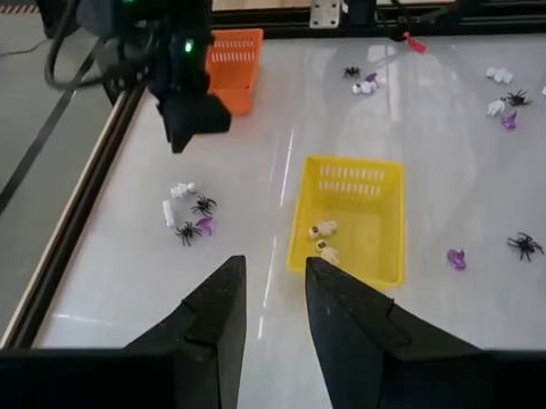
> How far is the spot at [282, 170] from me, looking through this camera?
512 mm
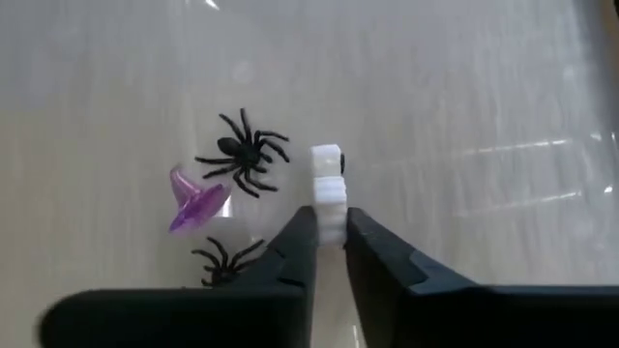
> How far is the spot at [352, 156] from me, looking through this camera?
117 mm
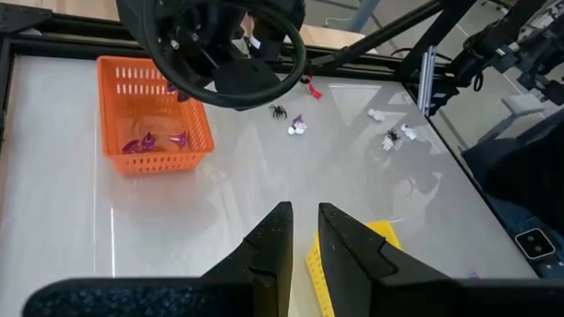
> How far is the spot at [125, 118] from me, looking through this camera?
384 mm
